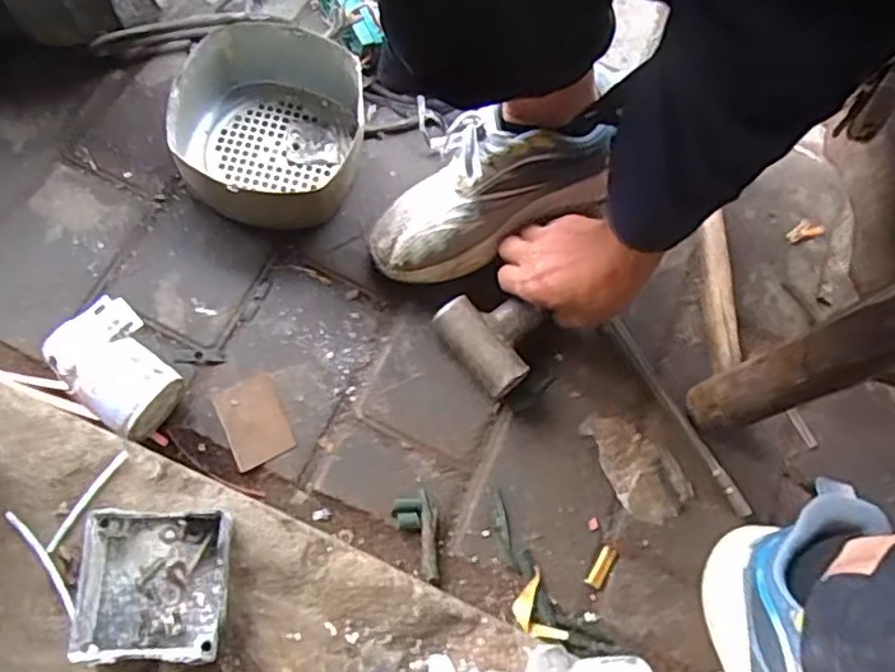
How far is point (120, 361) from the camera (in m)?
0.559
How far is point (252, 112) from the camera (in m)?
0.642
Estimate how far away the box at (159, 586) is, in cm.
38.3
